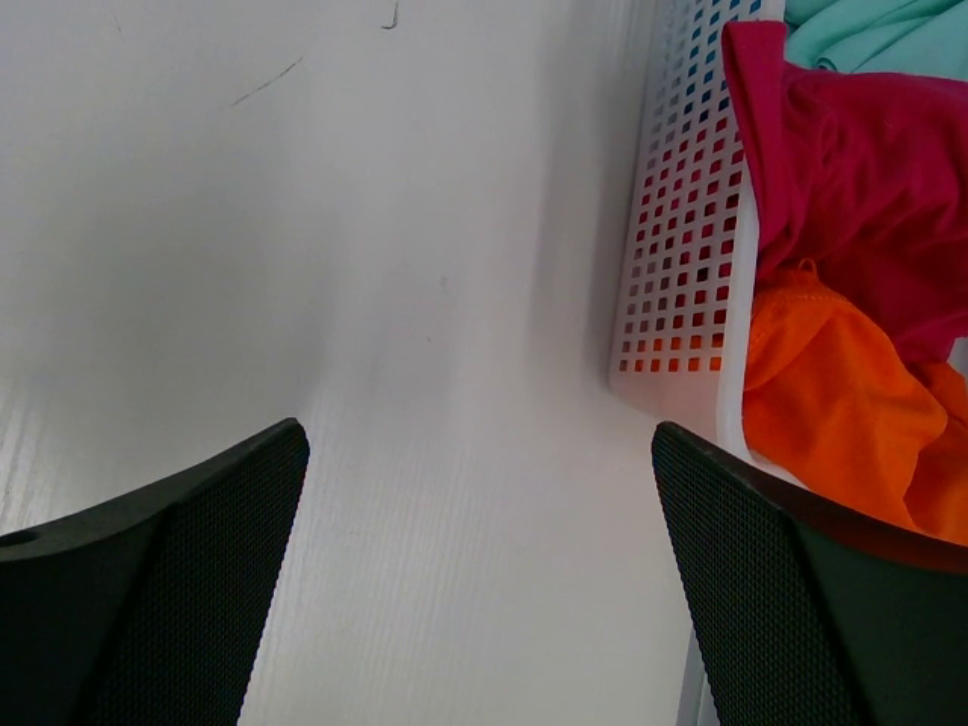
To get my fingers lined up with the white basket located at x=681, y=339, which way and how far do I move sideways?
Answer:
Right 9.3cm.
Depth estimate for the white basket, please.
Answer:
27.5cm.
